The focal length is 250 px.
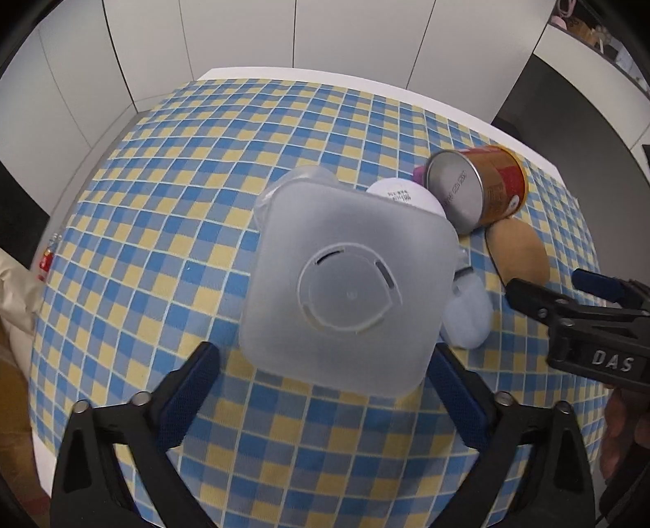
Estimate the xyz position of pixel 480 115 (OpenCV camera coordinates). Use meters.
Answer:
(0.687, -0.668, 0.817)

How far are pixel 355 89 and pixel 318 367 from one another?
0.893ft

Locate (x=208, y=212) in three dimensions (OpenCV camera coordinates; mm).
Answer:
(-73, -33, 144)

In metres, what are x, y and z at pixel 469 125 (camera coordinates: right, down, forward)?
(0.170, -0.164, 0.228)

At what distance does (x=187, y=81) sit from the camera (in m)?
0.791

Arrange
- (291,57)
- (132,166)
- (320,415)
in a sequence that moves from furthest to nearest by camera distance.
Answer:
(291,57), (132,166), (320,415)

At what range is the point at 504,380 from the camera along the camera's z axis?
0.387ft

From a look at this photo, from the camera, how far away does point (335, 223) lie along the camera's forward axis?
0.093 meters

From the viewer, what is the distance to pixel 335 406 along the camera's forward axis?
0.108 meters

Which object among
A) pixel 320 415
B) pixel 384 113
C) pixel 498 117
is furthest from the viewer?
pixel 498 117

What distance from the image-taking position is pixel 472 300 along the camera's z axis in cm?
12.1

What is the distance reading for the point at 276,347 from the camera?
92 mm

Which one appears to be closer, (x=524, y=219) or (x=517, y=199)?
(x=517, y=199)

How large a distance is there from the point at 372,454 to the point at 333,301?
8.4cm

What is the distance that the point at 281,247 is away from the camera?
9.3 cm

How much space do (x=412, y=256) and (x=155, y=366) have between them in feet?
0.448

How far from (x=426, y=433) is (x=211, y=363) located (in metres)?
0.114

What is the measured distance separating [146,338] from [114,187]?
13.8 cm

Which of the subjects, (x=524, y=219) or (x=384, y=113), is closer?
(x=524, y=219)

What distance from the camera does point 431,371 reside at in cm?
10.2

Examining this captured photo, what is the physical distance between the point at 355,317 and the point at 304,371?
1.15 inches

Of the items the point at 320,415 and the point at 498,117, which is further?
the point at 498,117

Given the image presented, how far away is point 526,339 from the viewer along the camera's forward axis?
130 millimetres
